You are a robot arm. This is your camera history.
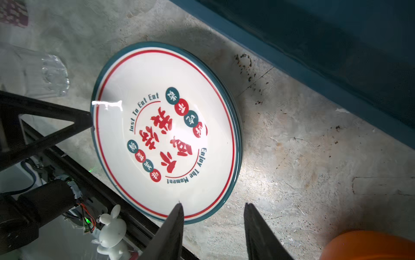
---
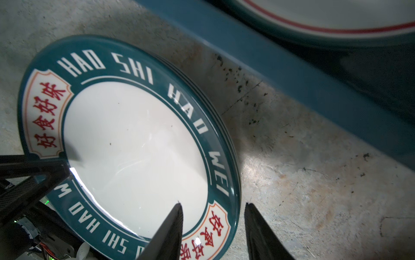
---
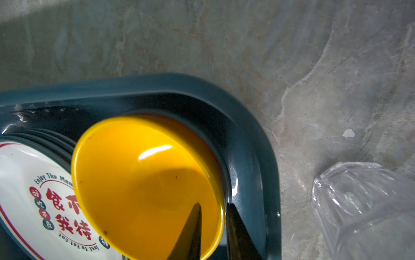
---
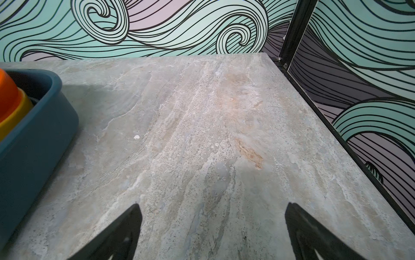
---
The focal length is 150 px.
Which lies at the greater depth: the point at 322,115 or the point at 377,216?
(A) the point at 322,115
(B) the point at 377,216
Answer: (A)
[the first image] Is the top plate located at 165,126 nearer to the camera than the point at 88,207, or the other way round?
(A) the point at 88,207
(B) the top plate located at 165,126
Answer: (B)
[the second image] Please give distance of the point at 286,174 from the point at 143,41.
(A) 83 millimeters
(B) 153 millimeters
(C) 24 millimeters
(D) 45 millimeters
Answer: (B)
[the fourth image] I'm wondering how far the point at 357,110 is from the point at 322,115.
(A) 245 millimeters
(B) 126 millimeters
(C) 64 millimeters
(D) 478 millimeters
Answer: (C)
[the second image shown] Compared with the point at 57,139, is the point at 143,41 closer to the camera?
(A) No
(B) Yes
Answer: (B)
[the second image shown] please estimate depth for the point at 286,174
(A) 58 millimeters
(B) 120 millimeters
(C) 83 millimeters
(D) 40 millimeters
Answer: (B)
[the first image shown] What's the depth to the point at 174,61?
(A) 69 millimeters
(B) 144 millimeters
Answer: (B)
